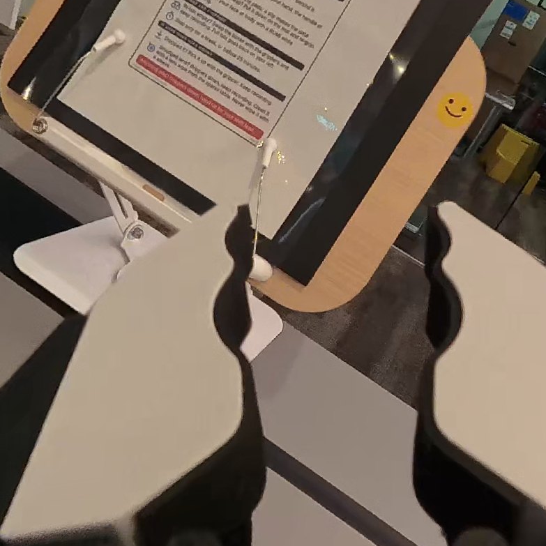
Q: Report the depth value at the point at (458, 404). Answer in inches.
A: Roughly 3.0 inches from the viewpoint.
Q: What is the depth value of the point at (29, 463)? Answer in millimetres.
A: About 75 millimetres.
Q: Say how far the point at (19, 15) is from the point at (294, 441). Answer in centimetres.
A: Around 371.4 centimetres, point to point.
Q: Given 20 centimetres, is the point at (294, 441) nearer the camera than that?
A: No.
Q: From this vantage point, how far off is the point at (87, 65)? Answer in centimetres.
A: It's roughly 44.9 centimetres from the lens.
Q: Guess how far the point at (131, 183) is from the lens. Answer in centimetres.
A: About 41.8 centimetres from the camera.
